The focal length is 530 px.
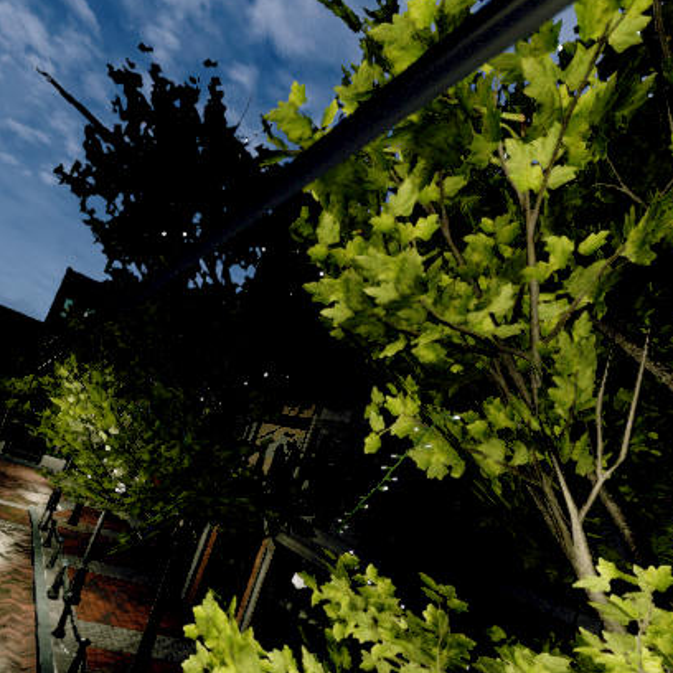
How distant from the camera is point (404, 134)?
4.92 feet

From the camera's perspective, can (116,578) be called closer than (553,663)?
No

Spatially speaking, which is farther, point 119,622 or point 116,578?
point 116,578

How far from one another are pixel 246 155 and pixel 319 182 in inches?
439

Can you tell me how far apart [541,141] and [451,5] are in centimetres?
60

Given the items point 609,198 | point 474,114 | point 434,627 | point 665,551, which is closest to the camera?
point 474,114

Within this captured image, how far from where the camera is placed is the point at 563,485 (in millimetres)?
2267

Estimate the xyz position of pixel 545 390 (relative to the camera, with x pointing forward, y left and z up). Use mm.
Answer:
(2097, -777, -214)

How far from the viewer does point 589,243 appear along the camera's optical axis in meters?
1.80

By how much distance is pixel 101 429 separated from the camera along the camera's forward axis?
961 centimetres

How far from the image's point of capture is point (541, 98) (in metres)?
1.52

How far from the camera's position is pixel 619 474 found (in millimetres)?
4051

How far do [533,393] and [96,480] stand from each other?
675 cm

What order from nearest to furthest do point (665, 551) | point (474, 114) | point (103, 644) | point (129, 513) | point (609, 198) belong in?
point (474, 114), point (609, 198), point (665, 551), point (129, 513), point (103, 644)

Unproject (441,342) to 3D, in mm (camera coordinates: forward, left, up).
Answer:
(2102, -391, -31)

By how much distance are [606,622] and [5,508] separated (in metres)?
21.2

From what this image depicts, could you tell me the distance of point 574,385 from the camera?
2559mm

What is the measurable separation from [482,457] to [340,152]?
2.10 meters

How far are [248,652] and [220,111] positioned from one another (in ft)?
25.1

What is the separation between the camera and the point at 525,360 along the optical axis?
2105 mm

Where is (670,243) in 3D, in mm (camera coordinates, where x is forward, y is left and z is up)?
(1862, -1050, 284)

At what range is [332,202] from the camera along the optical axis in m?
3.13

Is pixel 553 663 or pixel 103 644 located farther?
pixel 103 644
